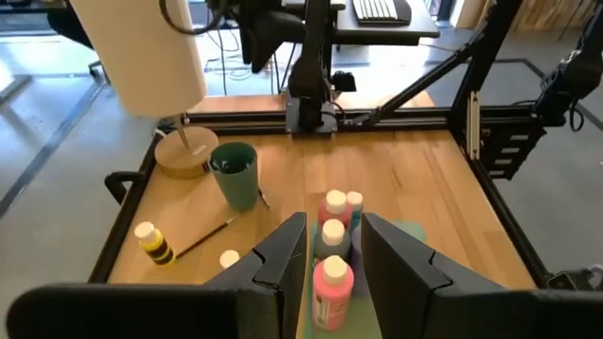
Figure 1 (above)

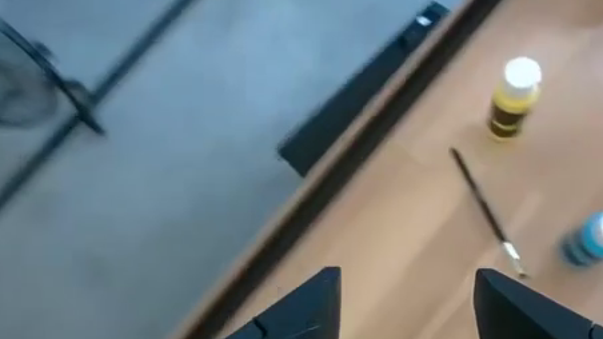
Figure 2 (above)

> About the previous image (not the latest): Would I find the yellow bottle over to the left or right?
left
